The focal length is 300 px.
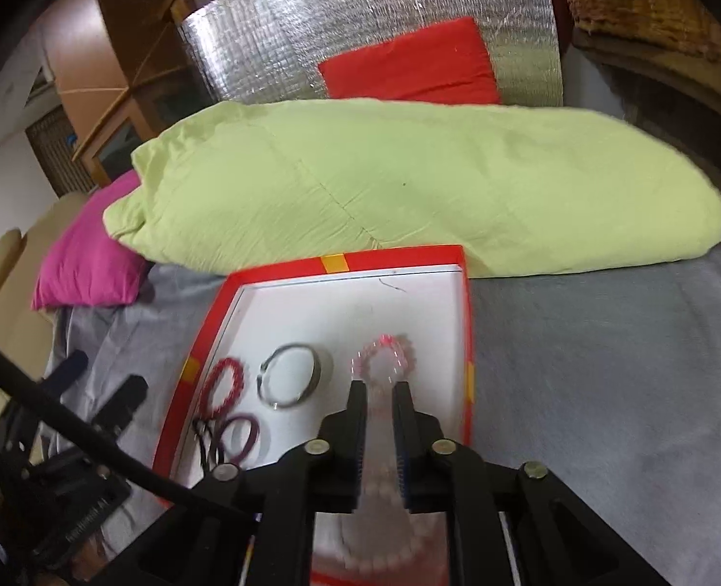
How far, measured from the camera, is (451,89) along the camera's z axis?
530 mm

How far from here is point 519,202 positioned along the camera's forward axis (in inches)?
8.23

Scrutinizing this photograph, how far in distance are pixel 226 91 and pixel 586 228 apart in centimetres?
96.0

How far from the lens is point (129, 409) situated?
4.82 inches

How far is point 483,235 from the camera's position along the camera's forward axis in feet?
0.762

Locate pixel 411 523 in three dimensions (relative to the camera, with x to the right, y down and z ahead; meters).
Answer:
(0.029, 0.139, 0.140)

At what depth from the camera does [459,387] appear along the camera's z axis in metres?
0.193

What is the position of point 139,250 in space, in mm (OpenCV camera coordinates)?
(-362, -75, 387)

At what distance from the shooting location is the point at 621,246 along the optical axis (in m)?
0.187

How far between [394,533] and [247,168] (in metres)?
0.329

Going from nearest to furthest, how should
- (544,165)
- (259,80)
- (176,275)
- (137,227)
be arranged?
(544,165) < (137,227) < (176,275) < (259,80)

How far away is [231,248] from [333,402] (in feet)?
0.666

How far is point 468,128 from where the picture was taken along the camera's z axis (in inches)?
9.22

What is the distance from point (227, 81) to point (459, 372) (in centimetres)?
96.3

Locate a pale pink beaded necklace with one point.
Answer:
(385, 552)

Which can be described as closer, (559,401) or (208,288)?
(559,401)

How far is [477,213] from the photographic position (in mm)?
225

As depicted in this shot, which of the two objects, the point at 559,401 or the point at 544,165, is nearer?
the point at 559,401
